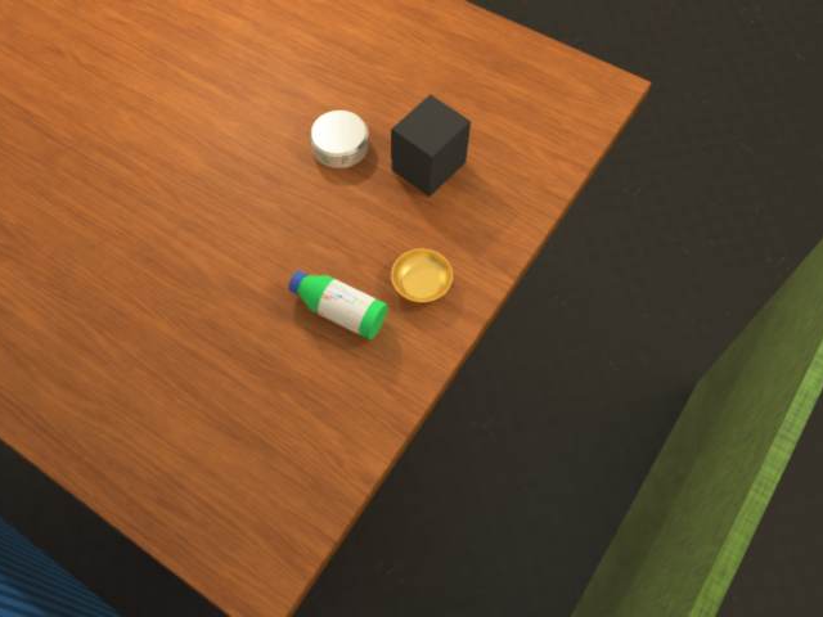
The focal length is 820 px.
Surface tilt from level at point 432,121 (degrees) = 0
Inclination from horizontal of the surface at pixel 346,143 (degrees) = 1
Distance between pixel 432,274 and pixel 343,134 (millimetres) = 250
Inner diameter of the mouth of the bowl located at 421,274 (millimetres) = 77
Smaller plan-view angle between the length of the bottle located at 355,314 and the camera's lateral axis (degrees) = 28
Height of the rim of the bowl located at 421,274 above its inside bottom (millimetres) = 18
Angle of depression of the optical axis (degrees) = 63
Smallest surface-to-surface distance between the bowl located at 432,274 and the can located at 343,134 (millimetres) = 176
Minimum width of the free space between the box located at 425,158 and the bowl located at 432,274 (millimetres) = 100
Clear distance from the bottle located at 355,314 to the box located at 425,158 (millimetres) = 192
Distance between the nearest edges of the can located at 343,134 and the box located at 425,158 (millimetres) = 45
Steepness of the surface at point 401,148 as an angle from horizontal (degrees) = 90
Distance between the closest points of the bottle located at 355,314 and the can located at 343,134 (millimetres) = 190
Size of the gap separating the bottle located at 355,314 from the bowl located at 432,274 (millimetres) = 25
